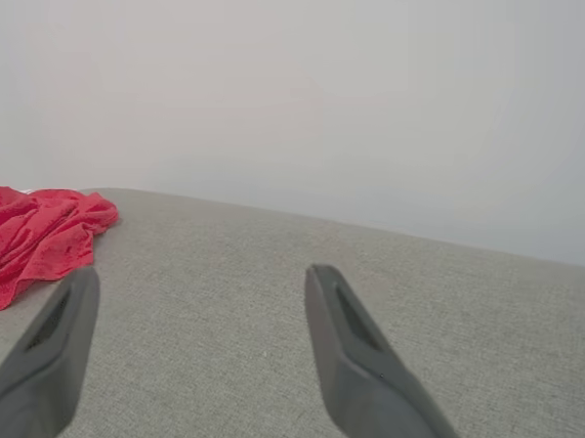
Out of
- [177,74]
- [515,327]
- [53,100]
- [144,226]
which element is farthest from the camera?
[53,100]

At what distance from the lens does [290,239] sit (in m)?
0.446

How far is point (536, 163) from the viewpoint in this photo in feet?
1.686

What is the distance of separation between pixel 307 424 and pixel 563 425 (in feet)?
0.404

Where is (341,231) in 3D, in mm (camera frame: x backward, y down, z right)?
(-459, 11, 41)

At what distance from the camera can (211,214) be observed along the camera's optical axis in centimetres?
50.0

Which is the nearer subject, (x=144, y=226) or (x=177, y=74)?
(x=144, y=226)

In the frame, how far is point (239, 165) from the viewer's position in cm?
64.4

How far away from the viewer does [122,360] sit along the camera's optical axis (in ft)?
1.076

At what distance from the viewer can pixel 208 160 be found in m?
0.661

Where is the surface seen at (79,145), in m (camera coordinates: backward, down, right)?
(-0.745, -0.114, -0.331)

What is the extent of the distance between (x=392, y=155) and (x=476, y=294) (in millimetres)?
224

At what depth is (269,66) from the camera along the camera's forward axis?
0.559 meters

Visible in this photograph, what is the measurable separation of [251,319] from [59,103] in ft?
1.787

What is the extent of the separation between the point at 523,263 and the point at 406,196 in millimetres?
183

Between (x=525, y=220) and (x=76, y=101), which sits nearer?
(x=525, y=220)

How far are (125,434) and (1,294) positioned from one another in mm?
194

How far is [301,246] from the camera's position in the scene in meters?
0.436

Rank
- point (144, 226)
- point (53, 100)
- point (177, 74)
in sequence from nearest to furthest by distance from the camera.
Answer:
1. point (144, 226)
2. point (177, 74)
3. point (53, 100)

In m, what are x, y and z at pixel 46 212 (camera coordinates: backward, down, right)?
(-0.441, -0.005, -0.228)

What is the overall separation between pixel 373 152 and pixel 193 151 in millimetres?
236

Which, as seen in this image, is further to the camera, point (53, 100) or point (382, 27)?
point (53, 100)

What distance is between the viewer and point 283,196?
64.4 centimetres
